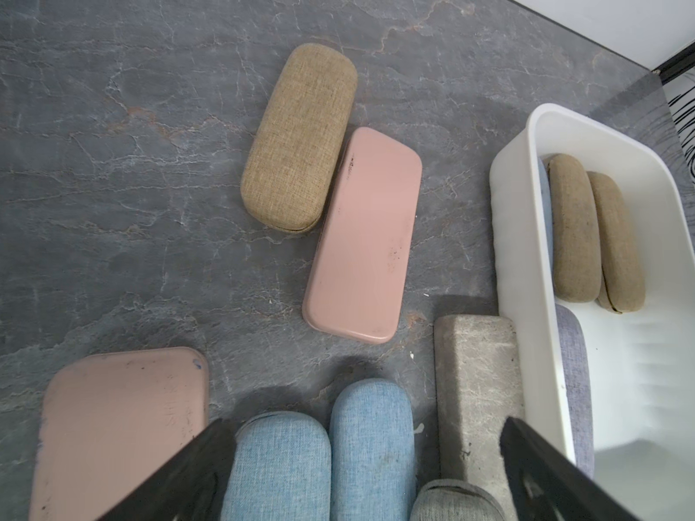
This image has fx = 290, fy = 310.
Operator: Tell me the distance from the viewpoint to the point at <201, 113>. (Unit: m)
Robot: About 0.236 meters.
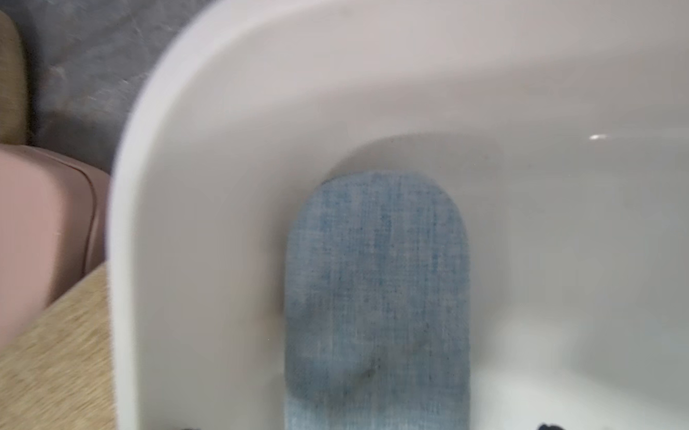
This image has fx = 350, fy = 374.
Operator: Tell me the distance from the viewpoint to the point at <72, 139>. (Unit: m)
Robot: About 0.201 meters.
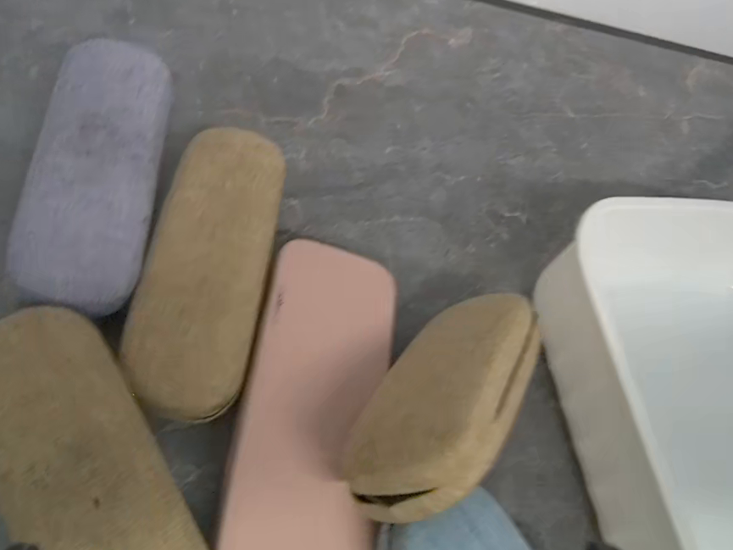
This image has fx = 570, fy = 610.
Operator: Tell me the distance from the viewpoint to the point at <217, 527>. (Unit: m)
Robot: About 0.238 meters.
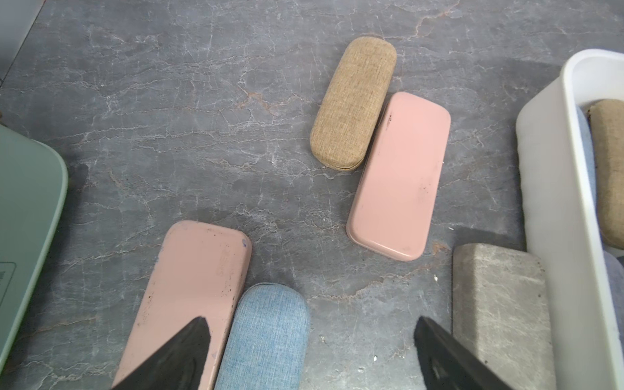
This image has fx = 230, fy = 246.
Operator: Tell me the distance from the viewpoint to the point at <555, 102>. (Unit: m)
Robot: About 0.218 meters.
